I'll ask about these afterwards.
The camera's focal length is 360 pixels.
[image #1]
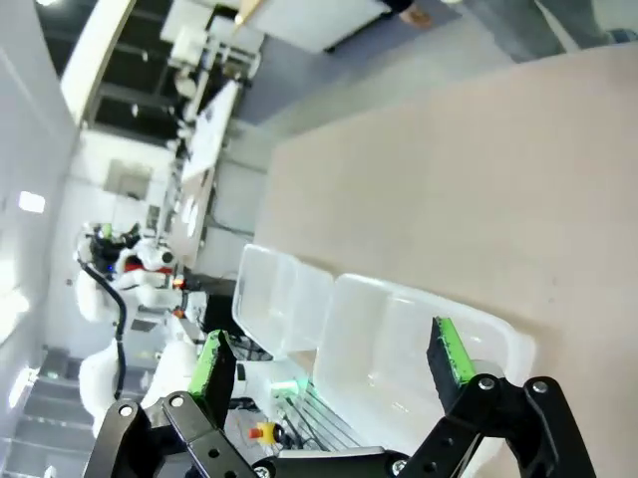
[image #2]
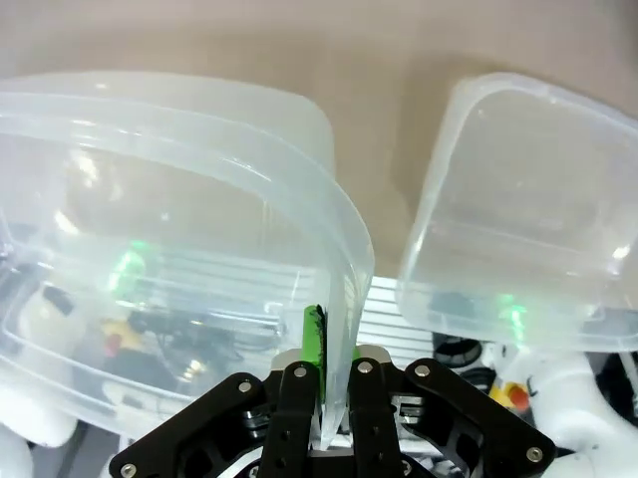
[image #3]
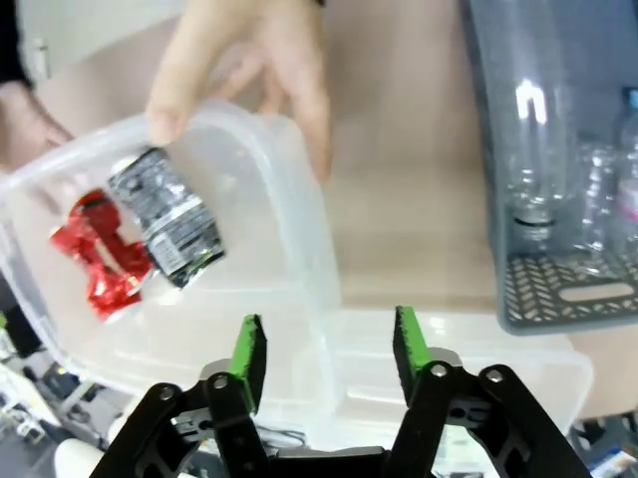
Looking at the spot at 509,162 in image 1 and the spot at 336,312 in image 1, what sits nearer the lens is the spot at 509,162 in image 1.
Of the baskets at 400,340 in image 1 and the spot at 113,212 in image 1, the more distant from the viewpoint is the spot at 113,212 in image 1.
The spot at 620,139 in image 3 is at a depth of 0.3 m.
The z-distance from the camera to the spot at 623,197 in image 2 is 0.3 m.
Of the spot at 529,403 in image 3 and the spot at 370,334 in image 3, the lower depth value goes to the spot at 529,403 in image 3.
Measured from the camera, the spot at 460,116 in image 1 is 0.5 m away.
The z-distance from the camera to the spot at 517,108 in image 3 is 0.3 m.
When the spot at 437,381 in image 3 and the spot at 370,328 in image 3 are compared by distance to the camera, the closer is the spot at 437,381 in image 3.
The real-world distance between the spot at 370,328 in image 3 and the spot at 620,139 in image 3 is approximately 0.4 m.
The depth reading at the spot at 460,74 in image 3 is 0.3 m.
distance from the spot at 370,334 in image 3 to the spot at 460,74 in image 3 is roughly 0.3 m
